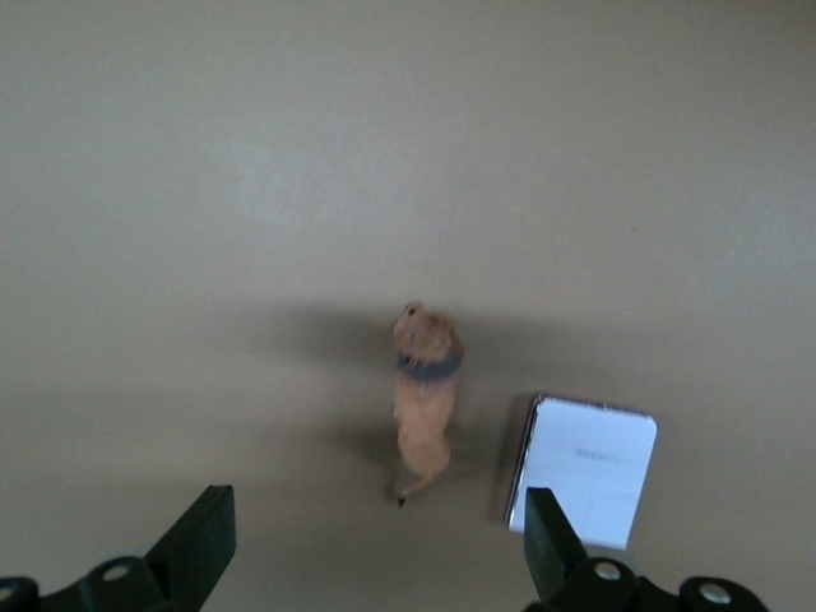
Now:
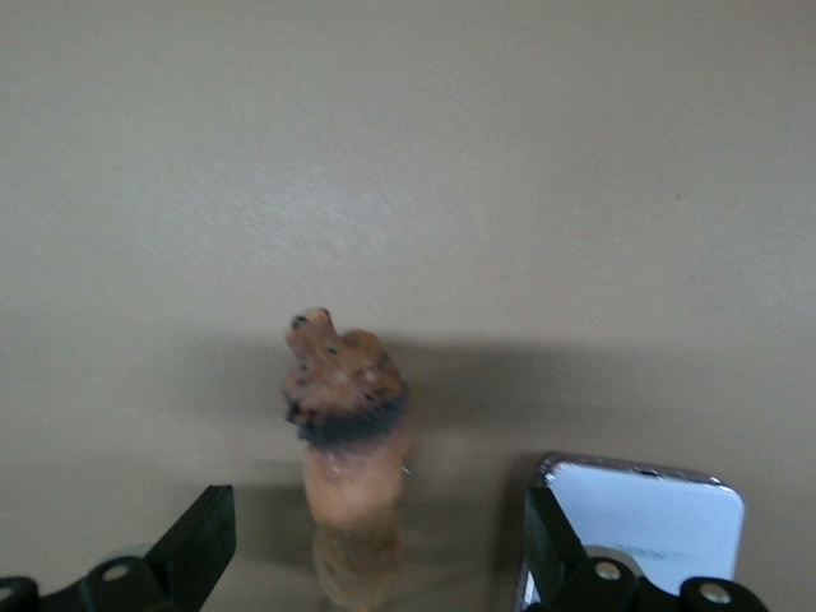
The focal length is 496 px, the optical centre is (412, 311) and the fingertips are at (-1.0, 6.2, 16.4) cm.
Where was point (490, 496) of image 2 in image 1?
[499, 418]
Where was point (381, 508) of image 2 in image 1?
[442, 418]
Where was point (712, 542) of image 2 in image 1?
[636, 449]
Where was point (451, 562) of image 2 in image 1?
[471, 460]
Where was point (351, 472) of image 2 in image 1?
[430, 397]
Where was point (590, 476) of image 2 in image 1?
[564, 408]
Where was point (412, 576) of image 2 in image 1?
[447, 469]
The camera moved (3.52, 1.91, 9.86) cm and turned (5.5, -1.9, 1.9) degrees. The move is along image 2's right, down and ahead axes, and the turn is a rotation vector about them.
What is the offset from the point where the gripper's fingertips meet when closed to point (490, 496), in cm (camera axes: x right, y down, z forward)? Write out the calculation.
Same point in image 1: (499, 418)
Lens distortion: small
Corrected for the turn = (499, 418) rotated by (-5.5, 1.9, -1.9) degrees = (523, 467)
Parallax in x = 523 - 490 = 33 px
Pixels from centre = 523 - 412 = 111 px
Depth = (focal length * move right - pixels from centre * move ahead) / parallax = (496 * 3.52 - 111 * 9.86) / 33 = (1745.92 - 1094.46) / 33 = 651.46 / 33 = 19.7 cm
Right of the camera = (x - centre x) * depth / focal length = (490 - 412) * 19.7 / 496 = 3.1 cm
Down from the camera = (y - centre y) * depth / focal length = (496 - 311) * 19.7 / 496 = 7.3 cm
From the fingertips = (right, down, depth) - fingertips = (3.1, 7.3, 19.7) - (-1.0, 6.2, 16.4) = (4.1, 1.1, 3.3) cm
Would closing now pinch that exact spot? no
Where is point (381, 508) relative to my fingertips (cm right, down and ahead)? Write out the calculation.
Same point in image 1: (442, 418)
Lens distortion: small
Corrected for the turn = (442, 418) rotated by (-5.5, 1.9, -1.9) degrees = (464, 468)
Parallax in x = 464 - 381 = 83 px
Pixels from centre = 464 - 412 = 52 px
Depth = (focal length * move right - pixels from centre * move ahead) / parallax = (496 * 3.52 - 52 * 9.86) / 83 = (1745.92 - 512.72) / 83 = 1233.2 / 83 = 14.9 cm
Right of the camera = (x - centre x) * depth / focal length = (381 - 412) * 14.9 / 496 = -0.9 cm
Down from the camera = (y - centre y) * depth / focal length = (508 - 311) * 14.9 / 496 = 5.9 cm
From the fingertips = (right, down, depth) - fingertips = (-0.9, 5.9, 14.9) - (-1.0, 6.2, 16.4) = (0.1, -0.3, -1.5) cm
Would closing now pinch that exact spot? yes
